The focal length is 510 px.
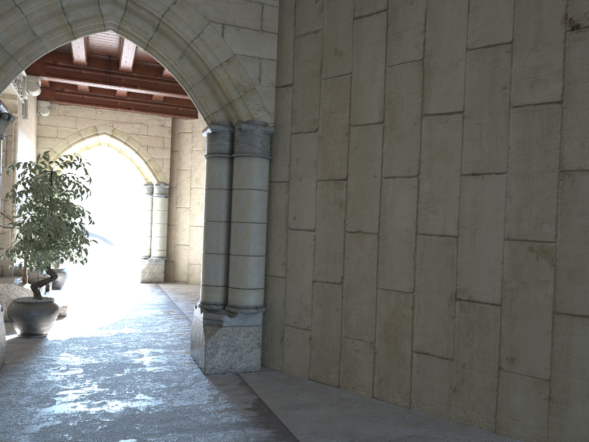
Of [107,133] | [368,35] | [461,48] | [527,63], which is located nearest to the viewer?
[527,63]

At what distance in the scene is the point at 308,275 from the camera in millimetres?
3488

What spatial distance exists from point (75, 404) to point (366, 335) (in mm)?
1724

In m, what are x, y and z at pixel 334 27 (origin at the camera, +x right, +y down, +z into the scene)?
(0.26, -1.43, 3.36)

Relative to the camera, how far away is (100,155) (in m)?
10.4

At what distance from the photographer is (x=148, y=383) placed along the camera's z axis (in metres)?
3.26

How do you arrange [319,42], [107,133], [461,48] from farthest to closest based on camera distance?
[107,133] > [319,42] > [461,48]

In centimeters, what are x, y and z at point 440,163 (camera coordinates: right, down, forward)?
(82, -46, 287)

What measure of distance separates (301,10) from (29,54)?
1.80 m

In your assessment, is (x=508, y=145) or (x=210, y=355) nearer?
(x=508, y=145)

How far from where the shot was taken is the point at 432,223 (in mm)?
2899

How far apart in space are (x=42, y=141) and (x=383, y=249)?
7168 mm

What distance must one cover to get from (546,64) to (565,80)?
13 centimetres

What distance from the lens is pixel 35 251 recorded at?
4232 millimetres

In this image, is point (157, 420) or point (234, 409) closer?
point (157, 420)

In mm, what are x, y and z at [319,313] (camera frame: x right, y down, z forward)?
(168, 464, 3420)

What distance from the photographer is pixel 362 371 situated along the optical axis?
3.20 meters

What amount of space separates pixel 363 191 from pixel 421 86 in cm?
70

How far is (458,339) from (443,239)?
56cm

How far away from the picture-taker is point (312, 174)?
3.47 meters

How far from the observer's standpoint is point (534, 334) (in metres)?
2.54

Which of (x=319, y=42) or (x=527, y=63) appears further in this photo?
(x=319, y=42)

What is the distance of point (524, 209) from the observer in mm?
2574
